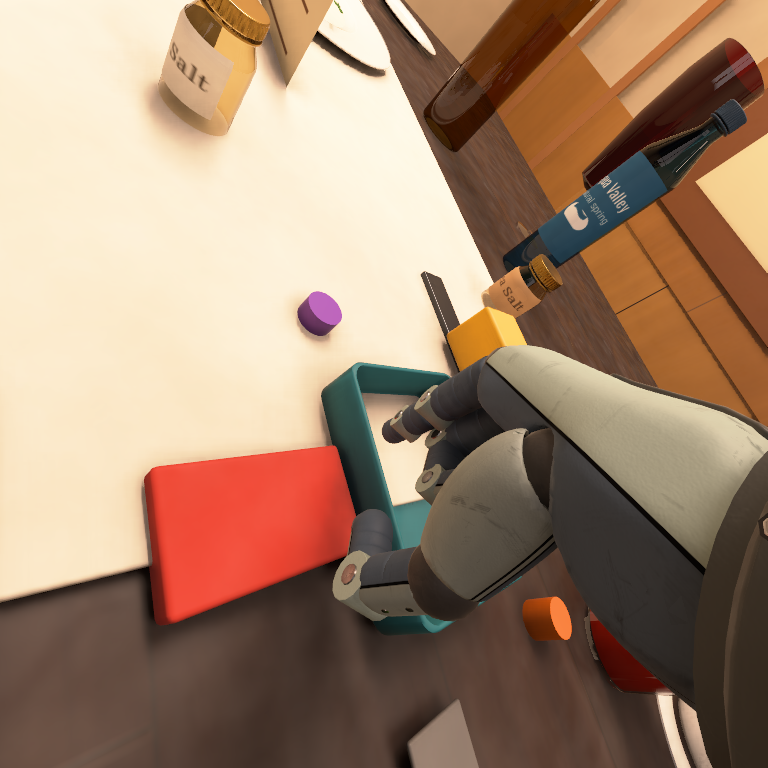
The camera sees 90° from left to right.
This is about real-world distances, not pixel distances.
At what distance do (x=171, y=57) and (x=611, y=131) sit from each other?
7.958ft

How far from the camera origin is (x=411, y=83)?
0.800m

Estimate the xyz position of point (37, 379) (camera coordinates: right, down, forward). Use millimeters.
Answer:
(-130, -2, 144)

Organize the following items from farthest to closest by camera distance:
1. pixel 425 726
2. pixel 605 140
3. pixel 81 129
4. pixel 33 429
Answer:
pixel 605 140
pixel 81 129
pixel 425 726
pixel 33 429

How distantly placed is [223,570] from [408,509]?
12.4cm

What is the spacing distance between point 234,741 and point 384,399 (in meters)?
0.186

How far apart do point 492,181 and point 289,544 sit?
95.4 centimetres

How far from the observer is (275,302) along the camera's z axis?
244 millimetres

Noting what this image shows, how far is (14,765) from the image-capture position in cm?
10.8

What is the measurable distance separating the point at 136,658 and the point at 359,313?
23.3 cm

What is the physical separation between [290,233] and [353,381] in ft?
0.469

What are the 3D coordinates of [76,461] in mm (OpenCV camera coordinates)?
(-112, 28, 141)

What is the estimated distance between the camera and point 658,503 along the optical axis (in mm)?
54

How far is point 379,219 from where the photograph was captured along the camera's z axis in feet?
1.299

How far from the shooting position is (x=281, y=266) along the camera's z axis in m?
0.263

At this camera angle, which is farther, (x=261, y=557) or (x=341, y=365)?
(x=341, y=365)

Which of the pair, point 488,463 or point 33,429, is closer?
point 488,463

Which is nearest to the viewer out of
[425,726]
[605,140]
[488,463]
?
[488,463]

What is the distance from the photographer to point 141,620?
13.9cm

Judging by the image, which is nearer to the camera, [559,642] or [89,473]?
[89,473]

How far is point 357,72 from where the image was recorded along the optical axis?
0.567 meters

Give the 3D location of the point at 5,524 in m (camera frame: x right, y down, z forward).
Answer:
(-0.120, 0.044, 0.122)

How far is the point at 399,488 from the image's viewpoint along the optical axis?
0.243m
